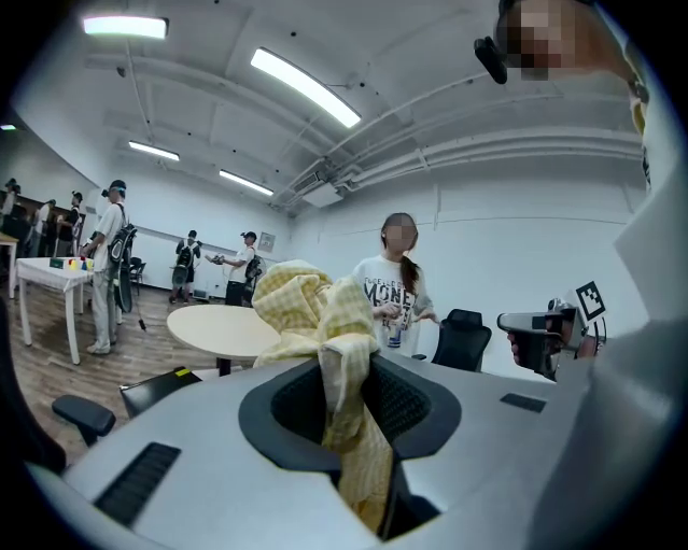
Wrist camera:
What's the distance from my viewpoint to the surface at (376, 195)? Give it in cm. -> 326.0 cm
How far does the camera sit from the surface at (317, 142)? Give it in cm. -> 278.6 cm
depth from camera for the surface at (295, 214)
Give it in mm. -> 6438 mm
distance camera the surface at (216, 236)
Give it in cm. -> 456.2 cm
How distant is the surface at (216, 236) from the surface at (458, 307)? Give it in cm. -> 652.8 cm
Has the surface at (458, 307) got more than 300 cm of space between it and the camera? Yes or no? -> no
